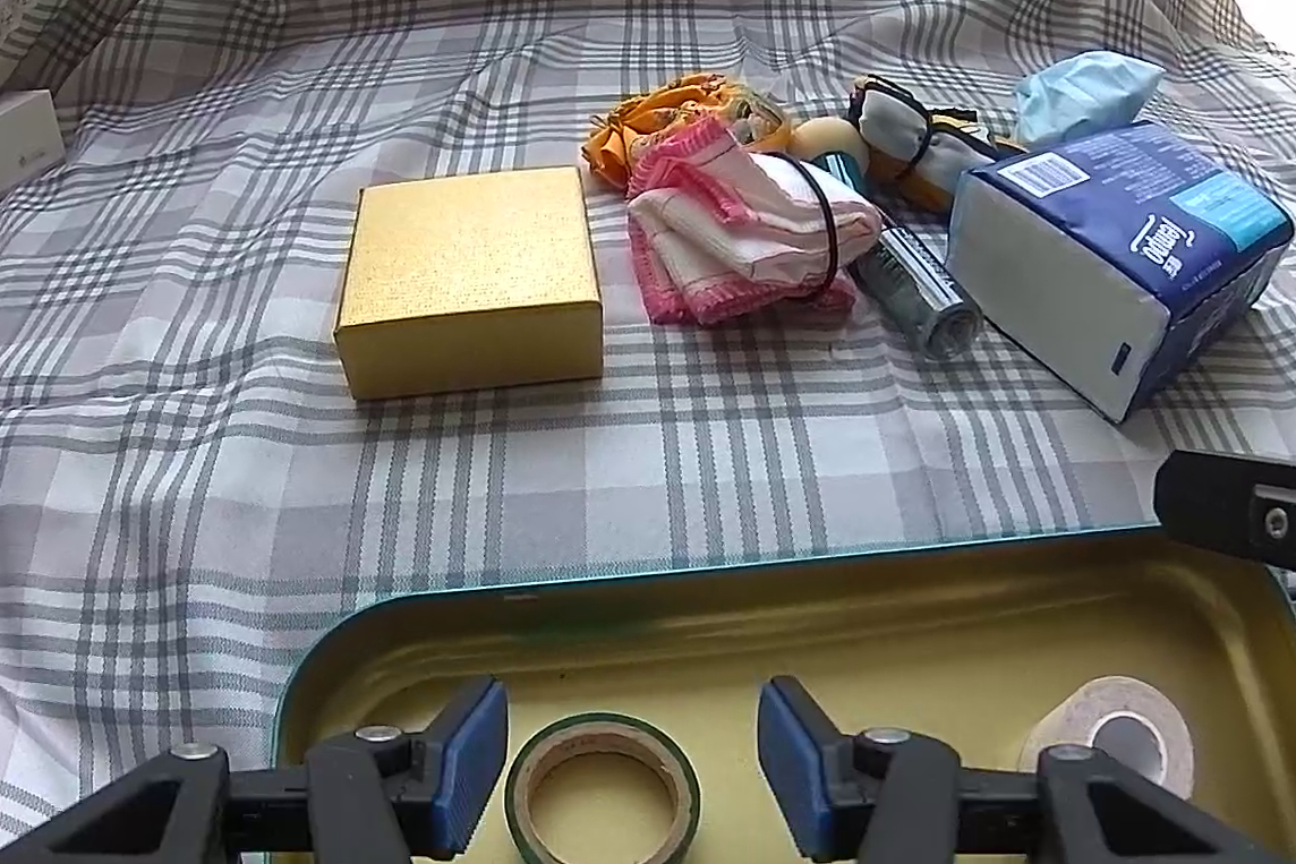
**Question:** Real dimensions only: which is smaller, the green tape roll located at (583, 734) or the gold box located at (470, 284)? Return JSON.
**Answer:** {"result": "green tape roll"}

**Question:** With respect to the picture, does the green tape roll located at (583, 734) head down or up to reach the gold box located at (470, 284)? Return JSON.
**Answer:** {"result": "up"}

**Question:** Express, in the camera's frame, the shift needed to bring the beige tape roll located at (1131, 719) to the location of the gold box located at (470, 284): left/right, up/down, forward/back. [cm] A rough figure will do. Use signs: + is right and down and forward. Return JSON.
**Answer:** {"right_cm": -20, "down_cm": -13, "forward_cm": 6}

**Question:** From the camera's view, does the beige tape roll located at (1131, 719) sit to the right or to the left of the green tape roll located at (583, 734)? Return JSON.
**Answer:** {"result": "right"}

